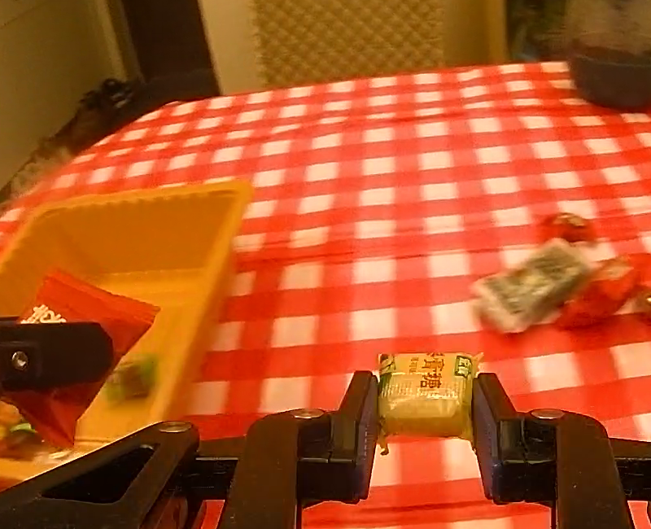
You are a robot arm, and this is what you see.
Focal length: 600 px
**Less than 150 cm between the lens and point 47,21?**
no

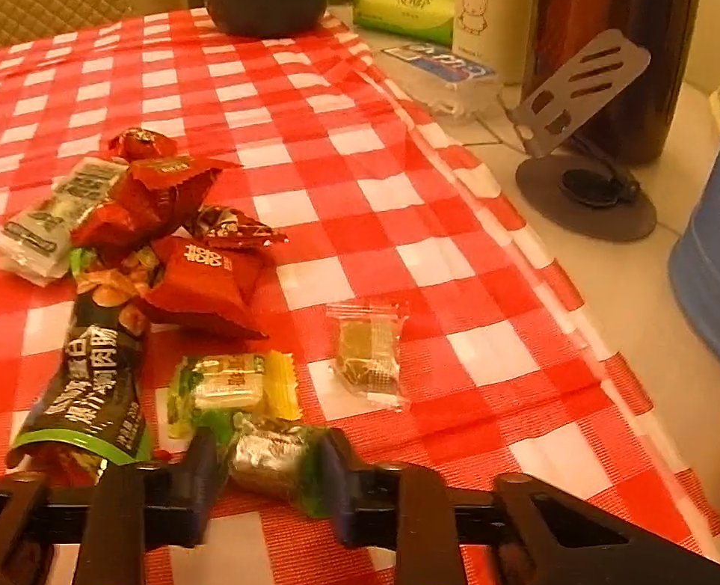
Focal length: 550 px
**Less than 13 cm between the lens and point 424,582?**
yes

